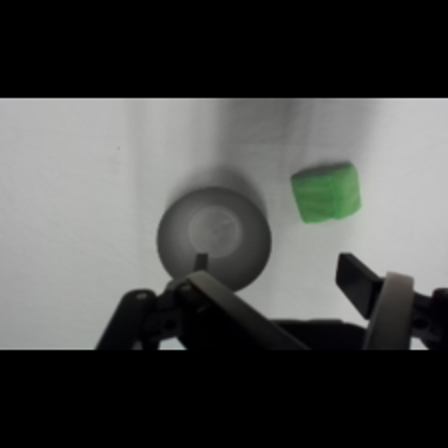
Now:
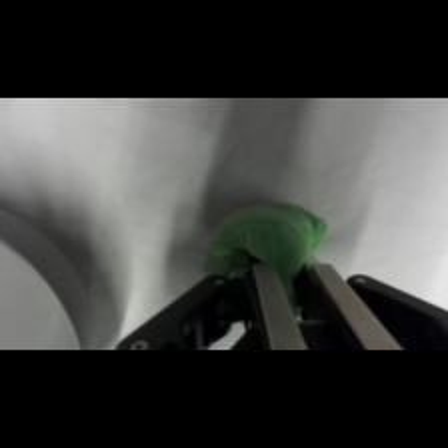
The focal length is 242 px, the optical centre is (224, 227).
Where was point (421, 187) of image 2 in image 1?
[390, 144]
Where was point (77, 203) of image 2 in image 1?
[241, 184]
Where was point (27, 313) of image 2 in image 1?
[228, 230]
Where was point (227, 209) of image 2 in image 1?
[299, 174]
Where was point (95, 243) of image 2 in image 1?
[249, 199]
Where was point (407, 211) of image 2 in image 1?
[385, 157]
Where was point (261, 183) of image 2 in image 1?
[312, 160]
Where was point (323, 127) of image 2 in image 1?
[336, 130]
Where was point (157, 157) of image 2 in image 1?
[268, 160]
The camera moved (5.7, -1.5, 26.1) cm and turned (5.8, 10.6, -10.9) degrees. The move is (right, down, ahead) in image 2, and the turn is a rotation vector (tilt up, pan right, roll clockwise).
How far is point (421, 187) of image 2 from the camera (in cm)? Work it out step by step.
Match in image 1: (390, 144)
Lens distortion: small
Without the rotation = (390, 144) rotated by (-5.8, -10.6, 10.9) degrees = (337, 202)
Disparity in x = 337 - 421 = -84 px
Pixels from centre = 337 - 224 = 113 px
Depth = (focal length * move right - pixels from centre * move ahead) / disparity = (242 * 5.7 - 113 * 26.1) / (-84) = (1379.4 - 2949.3) / (-84) = -1569.9 / (-84) = 18.7 cm
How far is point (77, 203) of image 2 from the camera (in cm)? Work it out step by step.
Match in image 1: (241, 184)
Lens distortion: small
Without the rotation = (241, 184) rotated by (-5.8, -10.6, 10.9) degrees = (202, 208)
Disparity in x = 202 - 77 = 125 px
Pixels from centre = 202 - 224 = -22 px
Depth = (focal length * move right - pixels from centre * move ahead) / disparity = (242 * 5.7 - (-22) * 26.1) / 125 = (1379.4 - (-574.2)) / 125 = 1953.6 / 125 = 15.6 cm
